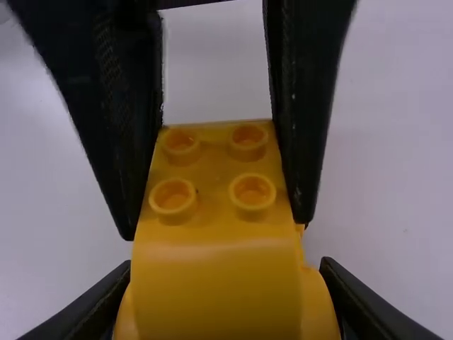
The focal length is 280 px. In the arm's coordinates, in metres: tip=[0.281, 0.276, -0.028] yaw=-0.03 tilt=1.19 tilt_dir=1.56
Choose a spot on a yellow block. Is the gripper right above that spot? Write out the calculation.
Yellow block: at (216, 283)
Going straight down, the gripper lands at: (229, 275)
Offset right in the picture ≈ -0.001 m
Offset up in the picture ≈ -0.016 m
Picture right, in the arm's axes = (cos(yaw), sin(yaw)) = (cos(-0.03), sin(-0.03)) = (1.000, -0.030)
Picture up, in the arm's axes = (-sin(yaw), cos(yaw)) = (0.030, 1.000)
Move = offset right × picture right + offset up × picture up = -0.001 × (1.000, -0.030) + (-0.016) × (0.030, 1.000) = (-0.001, -0.016) m
Target = tip + move = (0.281, 0.276) + (-0.001, -0.016) = (0.280, 0.260) m
Distance to move = √((-0.001)² + (-0.016)²) = 0.016 m
Lined up (within 0.02 m)? 0.016 < 0.02, so yes
